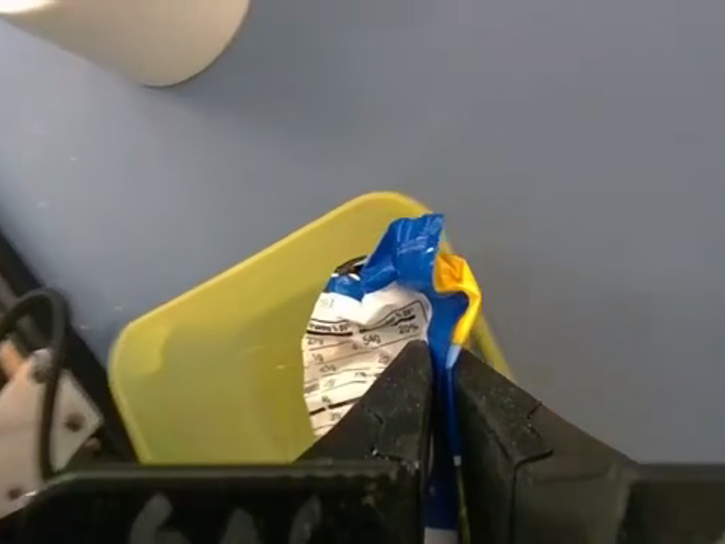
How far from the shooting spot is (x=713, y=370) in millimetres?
174

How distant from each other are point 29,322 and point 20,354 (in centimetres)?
1.6

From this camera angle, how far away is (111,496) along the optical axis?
0.120 ft

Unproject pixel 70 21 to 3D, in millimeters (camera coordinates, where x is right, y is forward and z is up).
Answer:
(-108, 186, 92)

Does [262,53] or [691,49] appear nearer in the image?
[691,49]

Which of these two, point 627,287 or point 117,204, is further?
point 117,204

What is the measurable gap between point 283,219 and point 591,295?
0.450ft

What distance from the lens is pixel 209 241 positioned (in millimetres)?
241

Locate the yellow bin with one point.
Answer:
(204,377)

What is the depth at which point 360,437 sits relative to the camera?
2.52 inches

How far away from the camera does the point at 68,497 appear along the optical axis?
3.7 cm

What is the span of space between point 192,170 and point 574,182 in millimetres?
176

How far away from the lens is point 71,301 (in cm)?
26.8

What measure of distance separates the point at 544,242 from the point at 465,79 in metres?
0.075

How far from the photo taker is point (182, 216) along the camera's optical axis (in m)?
0.246

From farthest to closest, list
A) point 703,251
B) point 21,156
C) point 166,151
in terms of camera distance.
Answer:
point 21,156, point 166,151, point 703,251

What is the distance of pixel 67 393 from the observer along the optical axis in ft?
0.789

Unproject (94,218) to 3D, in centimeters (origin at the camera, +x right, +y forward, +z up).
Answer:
(-14.0, 26.3, 2.8)
